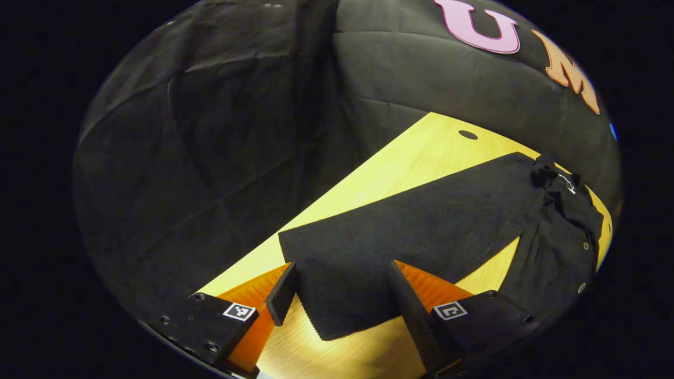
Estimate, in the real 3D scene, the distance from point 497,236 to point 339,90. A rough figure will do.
718 mm
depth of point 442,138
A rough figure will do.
318 mm
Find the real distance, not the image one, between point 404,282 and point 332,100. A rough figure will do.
693 mm
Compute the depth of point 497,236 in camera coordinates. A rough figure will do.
136 mm
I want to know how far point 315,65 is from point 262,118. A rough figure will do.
295 mm
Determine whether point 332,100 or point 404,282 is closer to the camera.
point 404,282
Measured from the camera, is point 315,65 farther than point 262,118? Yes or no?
yes
